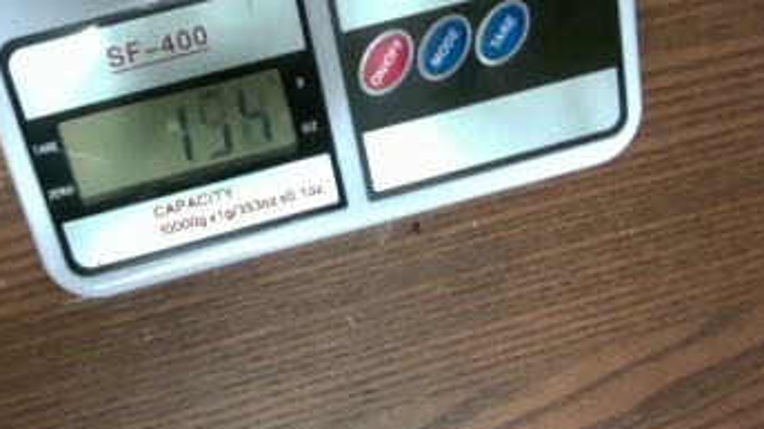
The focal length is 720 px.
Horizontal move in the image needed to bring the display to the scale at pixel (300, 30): right.
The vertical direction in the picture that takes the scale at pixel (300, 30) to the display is down.
